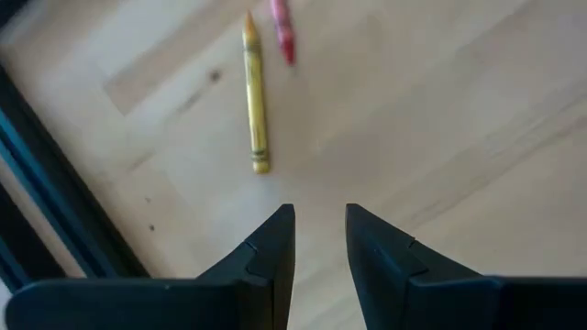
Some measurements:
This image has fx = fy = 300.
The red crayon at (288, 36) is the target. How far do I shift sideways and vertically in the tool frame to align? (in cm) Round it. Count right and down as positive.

-1, -7

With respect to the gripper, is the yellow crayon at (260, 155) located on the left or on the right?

left

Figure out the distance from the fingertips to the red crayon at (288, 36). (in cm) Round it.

11

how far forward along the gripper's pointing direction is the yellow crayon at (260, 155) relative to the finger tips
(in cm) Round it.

7

